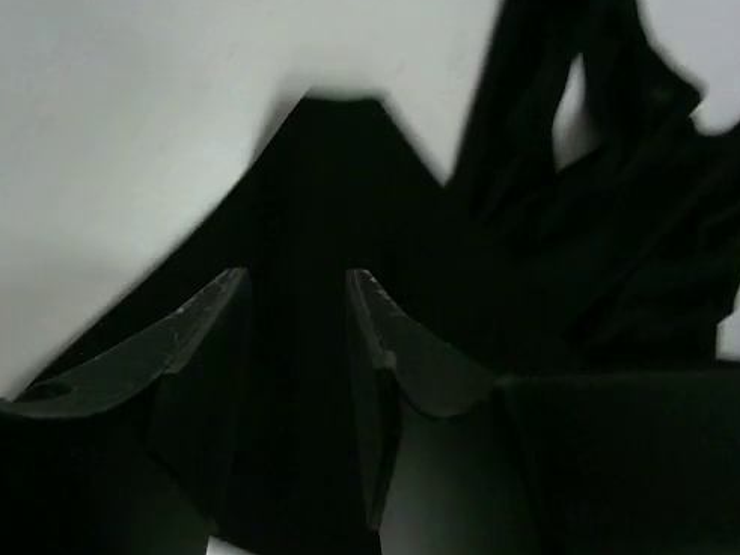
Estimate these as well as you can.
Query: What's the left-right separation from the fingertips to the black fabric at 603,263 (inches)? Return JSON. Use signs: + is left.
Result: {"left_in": -6.4}
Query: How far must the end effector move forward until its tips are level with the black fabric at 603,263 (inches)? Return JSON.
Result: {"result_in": 4.0}
